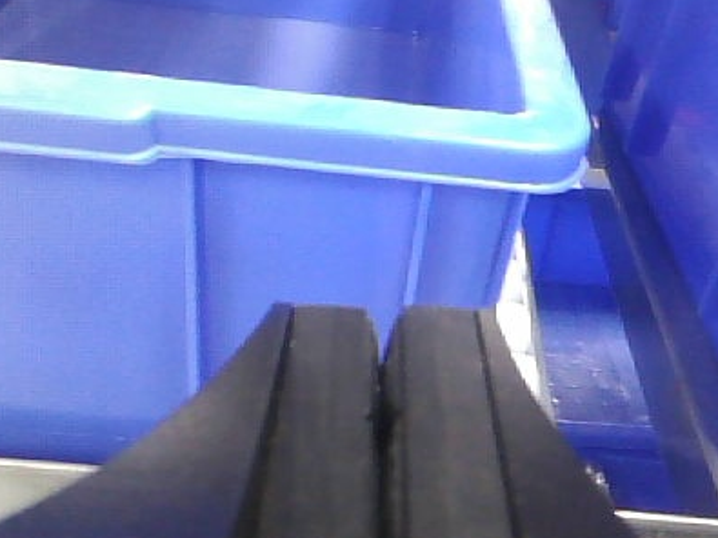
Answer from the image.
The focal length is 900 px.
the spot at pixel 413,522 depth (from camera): 8.0cm
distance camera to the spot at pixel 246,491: 7.7cm
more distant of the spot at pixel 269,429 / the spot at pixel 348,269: the spot at pixel 348,269
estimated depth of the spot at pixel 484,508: 8.1cm
